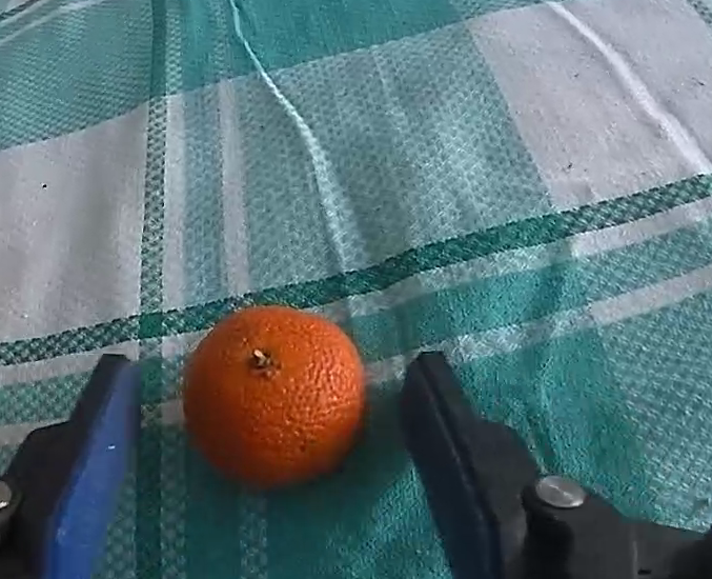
> Looking at this photo, what's the depth of the small orange at [276, 396]?
(A) 12 mm (B) 52 mm (C) 109 mm (D) 25 mm
(C)
> Looking at this photo, what's the depth of point [563, 108]?
(A) 107 mm (B) 357 mm (C) 160 mm (D) 239 mm
(C)
> Looking at this photo, what's the depth of point [366, 198]?
(A) 290 mm (B) 541 mm (C) 156 mm
(C)
> Looking at this photo, what's the depth of point [158, 478]?
(A) 479 mm (B) 927 mm (C) 247 mm (D) 128 mm
(D)
